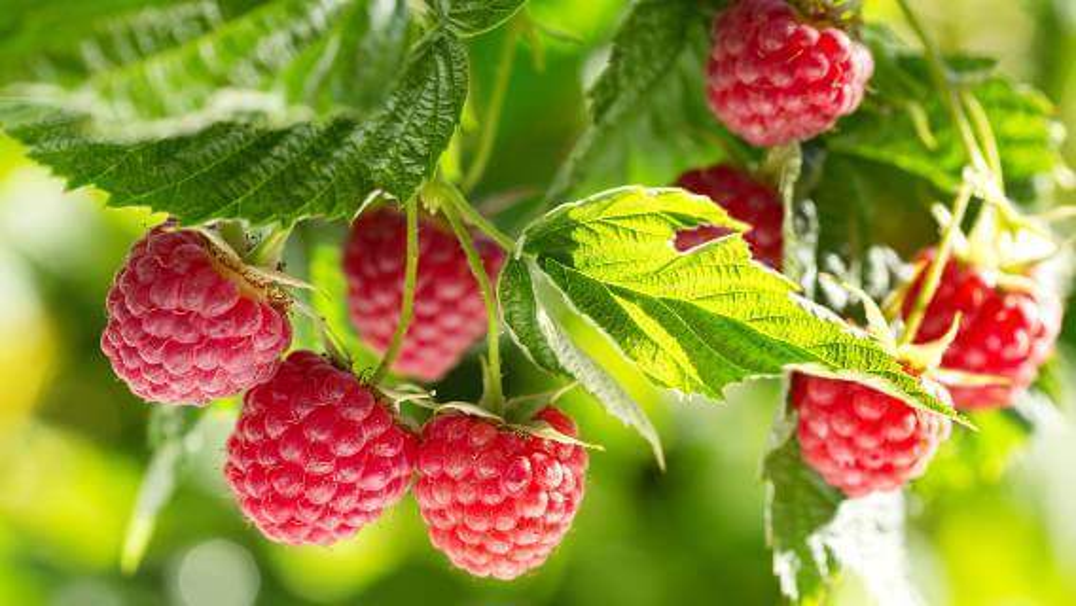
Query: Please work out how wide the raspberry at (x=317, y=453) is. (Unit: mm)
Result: 21 mm
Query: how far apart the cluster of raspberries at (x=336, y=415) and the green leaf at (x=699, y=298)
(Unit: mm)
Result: 43 mm
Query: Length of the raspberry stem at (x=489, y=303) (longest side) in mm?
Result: 26 mm
